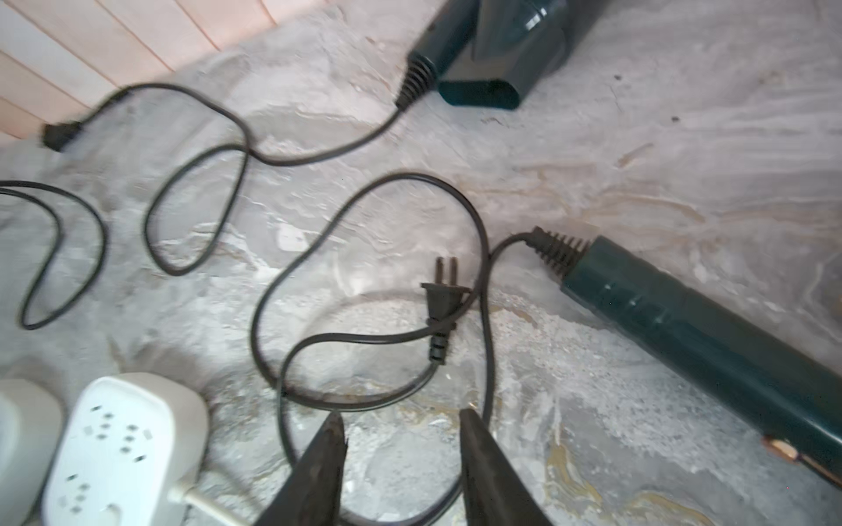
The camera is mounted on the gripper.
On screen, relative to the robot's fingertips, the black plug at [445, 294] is higher.
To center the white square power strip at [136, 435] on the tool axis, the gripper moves 17.6 cm left and 9.5 cm down.
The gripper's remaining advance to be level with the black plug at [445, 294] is 8.6 cm.
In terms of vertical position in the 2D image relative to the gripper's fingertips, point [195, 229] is further up.
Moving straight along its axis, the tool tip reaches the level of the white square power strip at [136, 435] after 6.0 cm.
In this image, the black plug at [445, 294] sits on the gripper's right.
